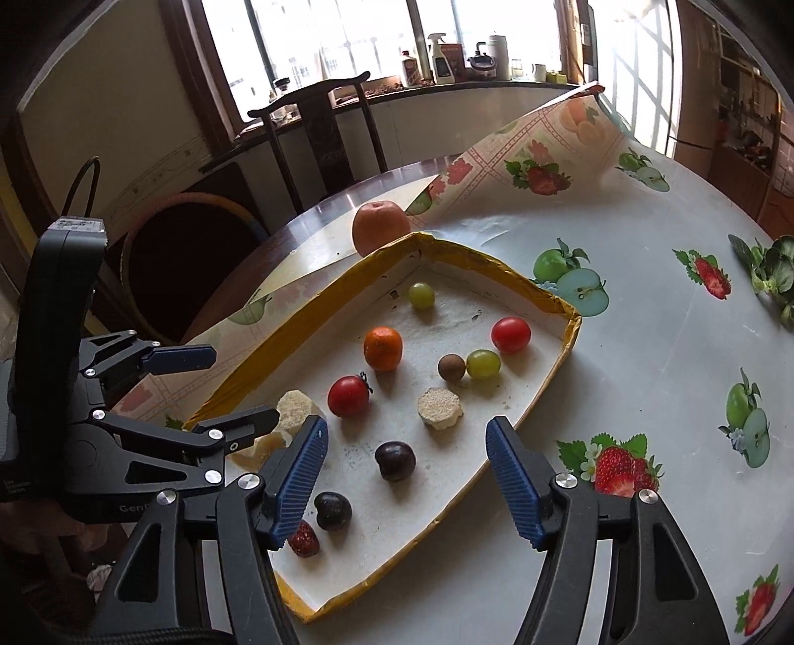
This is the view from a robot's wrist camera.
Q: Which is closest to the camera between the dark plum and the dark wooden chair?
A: the dark plum
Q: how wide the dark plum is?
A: 2.5 centimeters
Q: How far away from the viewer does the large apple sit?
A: 32.2 centimeters
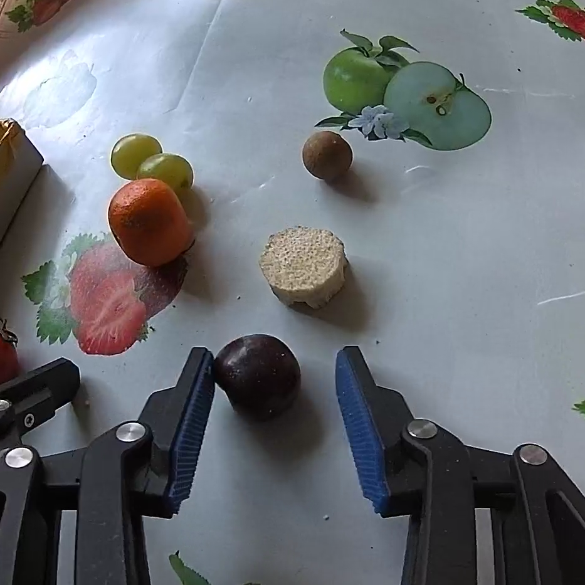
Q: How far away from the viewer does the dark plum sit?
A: 11.2 centimeters
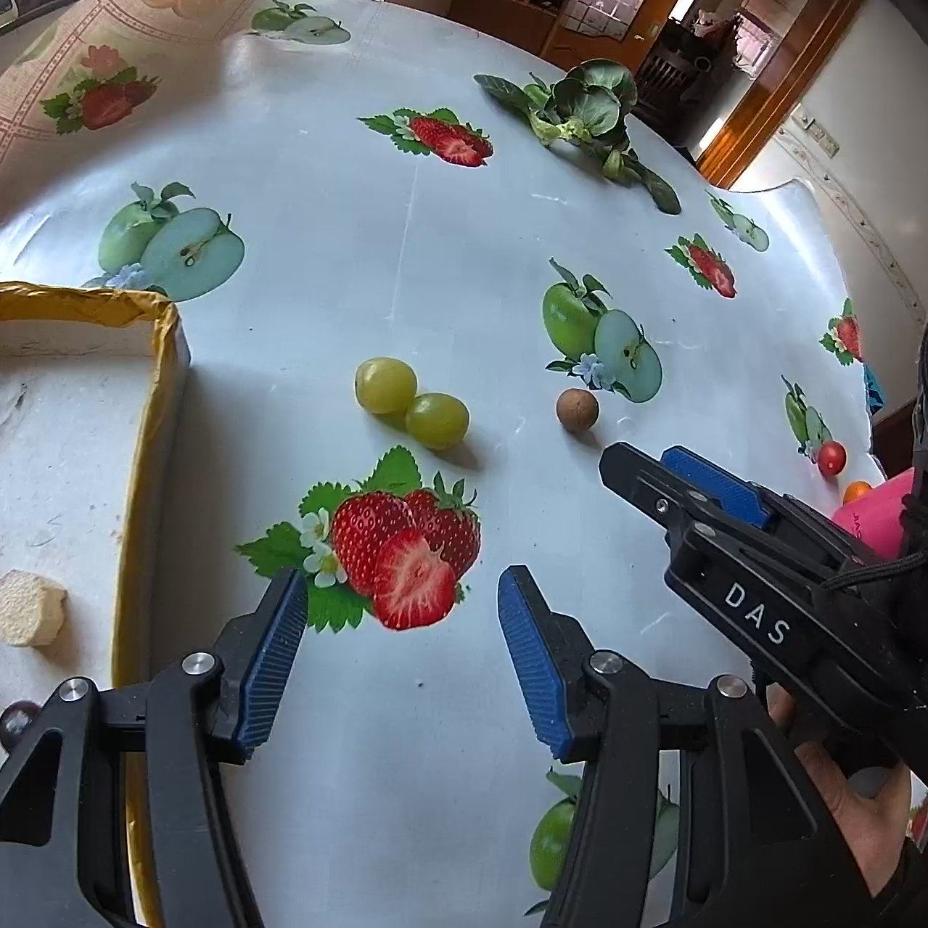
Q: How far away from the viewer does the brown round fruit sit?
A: 20.1 centimeters
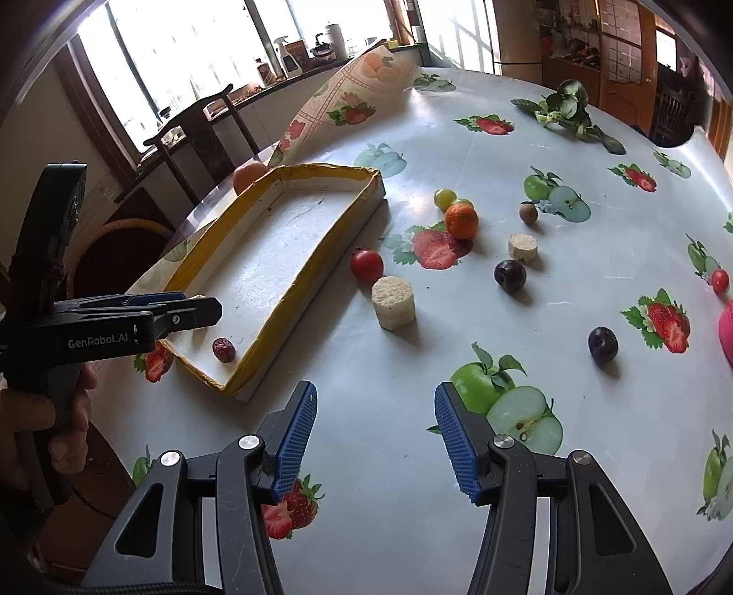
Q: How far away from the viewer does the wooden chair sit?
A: 87.9 centimeters
